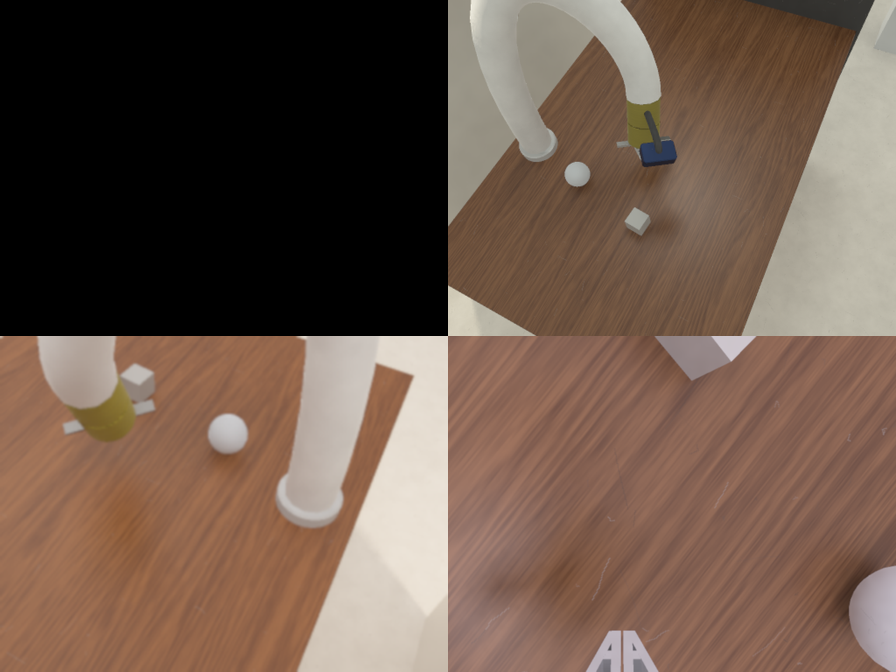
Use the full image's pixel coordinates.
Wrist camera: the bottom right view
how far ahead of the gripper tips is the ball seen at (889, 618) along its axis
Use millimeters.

26 mm

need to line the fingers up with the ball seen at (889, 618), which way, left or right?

right

